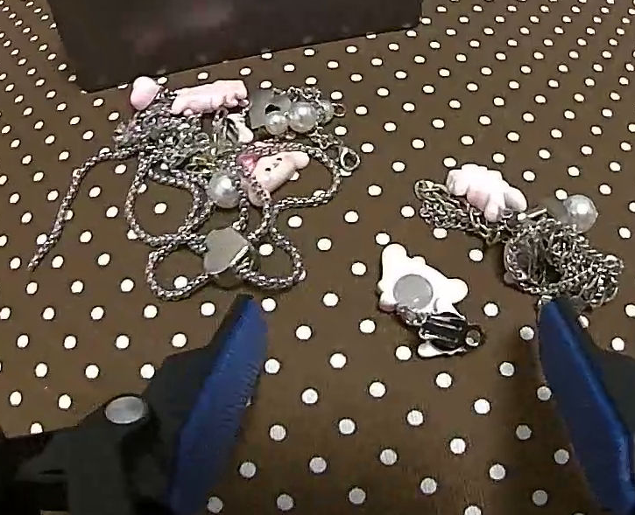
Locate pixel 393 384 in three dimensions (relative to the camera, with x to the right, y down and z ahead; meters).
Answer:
(0.018, 0.031, 0.129)

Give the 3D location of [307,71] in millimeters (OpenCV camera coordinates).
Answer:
(-5, -68, 189)

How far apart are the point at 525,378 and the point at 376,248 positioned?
0.054 meters

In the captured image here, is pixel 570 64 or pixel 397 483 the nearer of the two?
pixel 397 483

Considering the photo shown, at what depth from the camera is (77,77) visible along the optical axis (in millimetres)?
186

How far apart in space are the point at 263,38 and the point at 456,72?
7.4 cm

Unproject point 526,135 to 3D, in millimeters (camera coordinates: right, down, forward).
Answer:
(70, -40, 167)

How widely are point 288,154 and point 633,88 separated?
0.451ft

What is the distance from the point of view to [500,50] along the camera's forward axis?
192 mm

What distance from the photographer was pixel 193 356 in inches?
3.73

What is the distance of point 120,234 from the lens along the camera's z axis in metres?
0.155

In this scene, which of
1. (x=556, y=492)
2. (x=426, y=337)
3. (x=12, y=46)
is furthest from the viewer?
(x=12, y=46)

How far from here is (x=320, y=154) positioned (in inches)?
6.49

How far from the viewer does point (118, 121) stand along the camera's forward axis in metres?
0.181

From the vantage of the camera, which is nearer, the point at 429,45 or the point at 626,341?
the point at 626,341

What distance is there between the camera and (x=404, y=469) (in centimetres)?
11.8

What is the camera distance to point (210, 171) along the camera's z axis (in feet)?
0.533

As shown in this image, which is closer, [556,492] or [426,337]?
[556,492]

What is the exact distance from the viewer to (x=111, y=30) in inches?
6.67

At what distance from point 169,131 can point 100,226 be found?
0.129 ft

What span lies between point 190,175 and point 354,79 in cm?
6.9

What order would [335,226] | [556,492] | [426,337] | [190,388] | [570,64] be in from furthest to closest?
[570,64]
[335,226]
[426,337]
[556,492]
[190,388]
